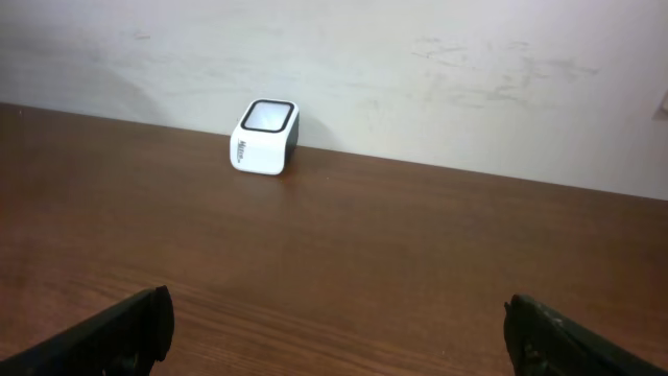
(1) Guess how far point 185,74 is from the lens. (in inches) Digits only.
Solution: 26.0
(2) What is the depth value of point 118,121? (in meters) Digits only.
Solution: 0.728
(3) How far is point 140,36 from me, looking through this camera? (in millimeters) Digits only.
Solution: 648
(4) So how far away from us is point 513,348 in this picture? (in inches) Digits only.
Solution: 3.6
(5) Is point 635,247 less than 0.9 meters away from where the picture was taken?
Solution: Yes
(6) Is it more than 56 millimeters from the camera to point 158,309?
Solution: Yes
